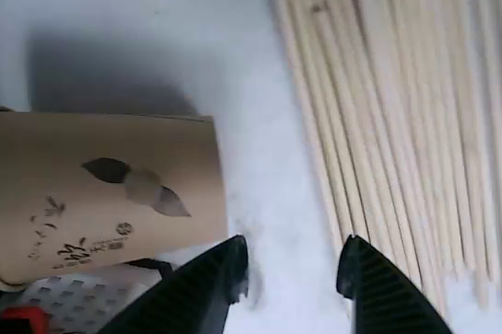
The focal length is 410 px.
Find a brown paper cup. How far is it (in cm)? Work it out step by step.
Position in the image: (70, 191)
Endpoints: (94, 114), (94, 266)
Apparent span = 266 − 114 = 152 px
True span ≈ 5.7 cm
Depth = focal length × true span / apparent span = 410 × 5.7 / 152 = 15.4 cm
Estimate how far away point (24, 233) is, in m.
0.138
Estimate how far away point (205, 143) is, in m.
0.162
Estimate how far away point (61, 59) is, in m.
0.185
